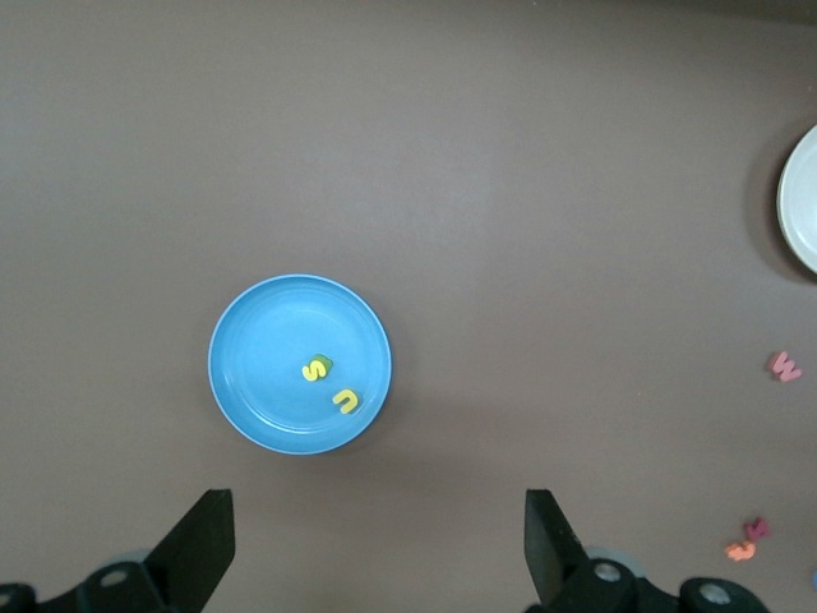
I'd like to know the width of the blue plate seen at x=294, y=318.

19.7 centimetres

